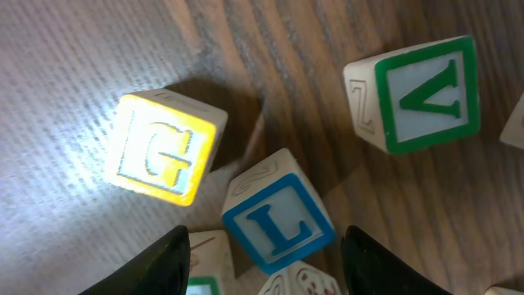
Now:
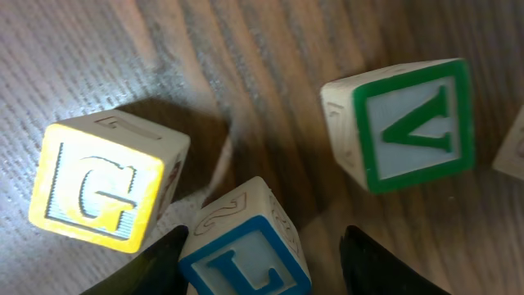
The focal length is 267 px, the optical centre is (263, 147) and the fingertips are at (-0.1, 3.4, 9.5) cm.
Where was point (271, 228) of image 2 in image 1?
[301, 184]
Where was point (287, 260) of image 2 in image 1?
[315, 213]
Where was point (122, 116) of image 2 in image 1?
[171, 93]
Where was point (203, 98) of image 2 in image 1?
[239, 78]
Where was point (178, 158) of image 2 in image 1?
[221, 129]
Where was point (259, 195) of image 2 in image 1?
[288, 159]
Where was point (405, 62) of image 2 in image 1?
[419, 43]
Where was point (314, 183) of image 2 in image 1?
[336, 155]
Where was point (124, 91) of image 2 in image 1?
[171, 72]
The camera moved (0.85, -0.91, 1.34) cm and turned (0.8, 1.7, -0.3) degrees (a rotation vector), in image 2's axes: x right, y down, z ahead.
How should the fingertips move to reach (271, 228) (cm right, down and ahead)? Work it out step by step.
Match in image 1: (301, 184)
Lens distortion: small
Without the rotation = (301, 184) rotated by (-0.8, -1.7, 0.3) degrees = (293, 188)
Shift in y = 188 - 228 = -40 px
Pixels from centre = 188 - 147 = 41 px
Depth = (focal length * move down - pixels from centre * move ahead) / shift = (267 * (-0.91) - 41 * 1.34) / (-40) = (-242.97 - 54.94) / (-40) = -297.91 / (-40) = 7.4 cm
Right of the camera = (x - centre x) * depth / focal length = (271 - 263) * 7.4 / 267 = 0.2 cm
Down from the camera = (y - centre y) * depth / focal length = (228 - 147) * 7.4 / 267 = 2.2 cm
From the fingertips = (right, down, depth) - fingertips = (0.2, 2.2, 7.4) - (-0.1, 3.4, 9.5) = (0.3, -1.2, -2.1) cm
Between the fingers? no
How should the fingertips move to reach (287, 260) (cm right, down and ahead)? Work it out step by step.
Match in image 1: (315, 213)
Lens distortion: small
Without the rotation = (315, 213) rotated by (-0.8, -1.7, 0.3) degrees = (307, 217)
Shift in y = 217 - 260 = -43 px
Pixels from centre = 217 - 147 = 70 px
Depth = (focal length * move down - pixels from centre * move ahead) / shift = (267 * (-0.91) - 70 * 1.34) / (-43) = (-242.97 - 93.8) / (-43) = -336.77 / (-43) = 7.8 cm
Right of the camera = (x - centre x) * depth / focal length = (287 - 263) * 7.8 / 267 = 0.7 cm
Down from the camera = (y - centre y) * depth / focal length = (260 - 147) * 7.8 / 267 = 3.3 cm
From the fingertips = (right, down, depth) - fingertips = (0.7, 3.3, 7.8) - (-0.1, 3.4, 9.5) = (0.8, -0.1, -1.7) cm
Between the fingers? yes
